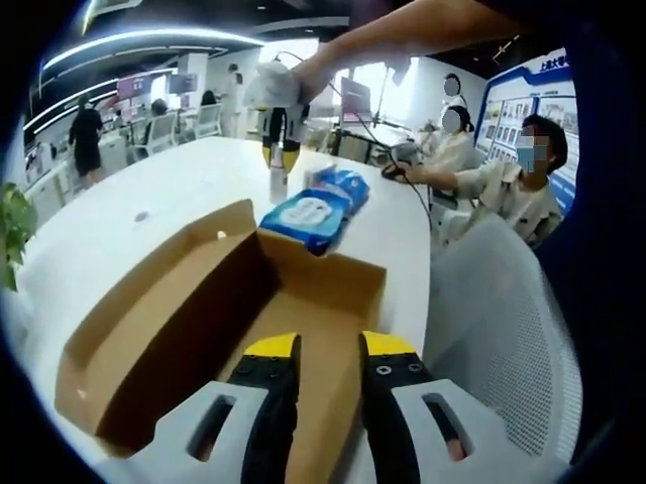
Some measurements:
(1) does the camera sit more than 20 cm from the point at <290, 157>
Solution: yes
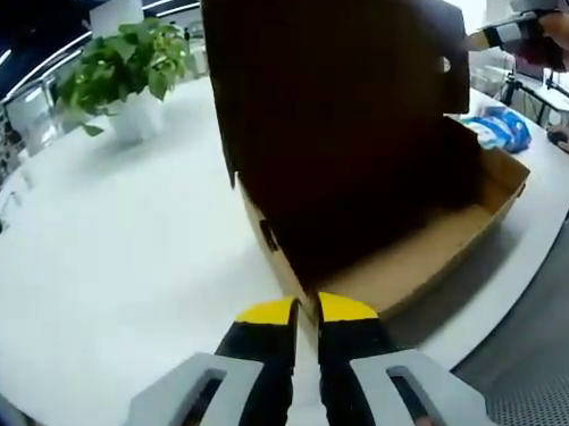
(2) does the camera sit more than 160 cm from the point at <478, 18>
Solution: yes
